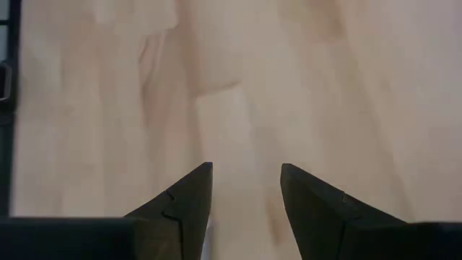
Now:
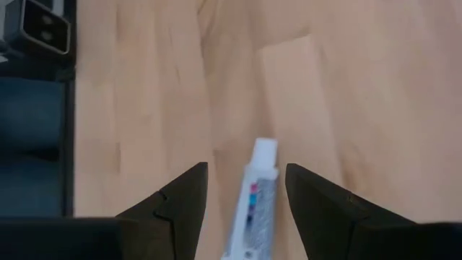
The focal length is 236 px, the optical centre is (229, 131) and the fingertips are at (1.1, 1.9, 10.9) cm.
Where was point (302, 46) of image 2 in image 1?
[233, 96]
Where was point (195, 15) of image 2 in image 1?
[136, 64]
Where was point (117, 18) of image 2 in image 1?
[61, 63]
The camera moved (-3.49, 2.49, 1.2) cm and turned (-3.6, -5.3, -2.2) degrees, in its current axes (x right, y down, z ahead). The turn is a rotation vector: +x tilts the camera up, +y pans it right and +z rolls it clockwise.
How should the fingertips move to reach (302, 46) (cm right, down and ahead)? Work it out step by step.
In image 1: (233, 96)
Lens distortion: small
Without the rotation = (233, 96) rotated by (3.6, 5.3, 2.2) degrees = (257, 81)
Disparity in x = 257 - 302 = -45 px
Pixels from centre = 257 - 229 = 28 px
Depth = (focal length × move right - pixels from centre × move ahead) / disparity = (236 × (-3.49) - 28 × 1.2) / (-45) = (-823.64 - 33.6) / (-45) = -857.24 / (-45) = 19.0 cm
Right of the camera = (x - centre x) × depth / focal length = (302 - 229) × 19.0 / 236 = 5.9 cm
Down from the camera = (y - centre y) × depth / focal length = (46 - 131) × 19.0 / 236 = -6.8 cm
From the fingertips = (right, down, depth) - fingertips = (5.9, -6.8, 19.0) - (1.1, 1.9, 10.9) = (4.8, -8.7, 8.1) cm
Is that point where the fingertips would close? no
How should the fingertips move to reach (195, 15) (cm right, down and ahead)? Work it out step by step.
In image 1: (136, 64)
Lens distortion: small
Without the rotation = (136, 64) rotated by (3.6, 5.3, 2.2) degrees = (162, 47)
Disparity in x = 162 - 195 = -33 px
Pixels from centre = 162 - 229 = -67 px
Depth = (focal length × move right - pixels from centre × move ahead) / disparity = (236 × (-3.49) - (-67) × 1.2) / (-33) = (-823.64 - (-80.4)) / (-33) = -743.24 / (-33) = 22.5 cm
Right of the camera ≈ -3.3 cm
Down from the camera ≈ -11.2 cm
From the fingertips = (right, down, depth) - fingertips = (-3.3, -11.2, 22.5) - (1.1, 1.9, 10.9) = (-4.4, -13.1, 11.6) cm
Is that point where the fingertips would close? no
